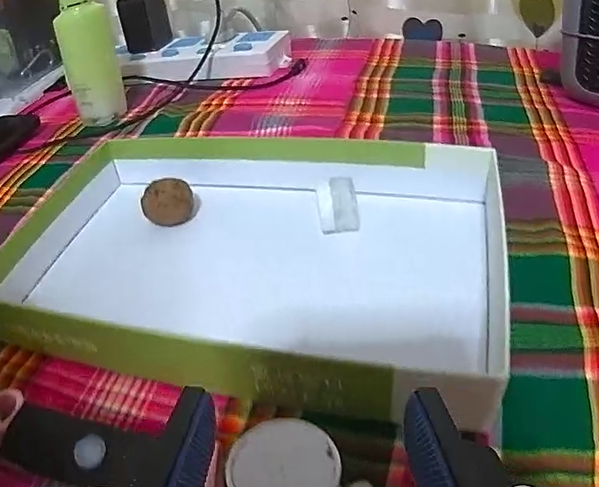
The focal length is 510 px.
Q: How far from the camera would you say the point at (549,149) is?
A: 31.9 centimetres.
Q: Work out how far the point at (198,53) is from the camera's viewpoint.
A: 48.0 centimetres.
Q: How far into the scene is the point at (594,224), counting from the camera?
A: 25.3 centimetres.
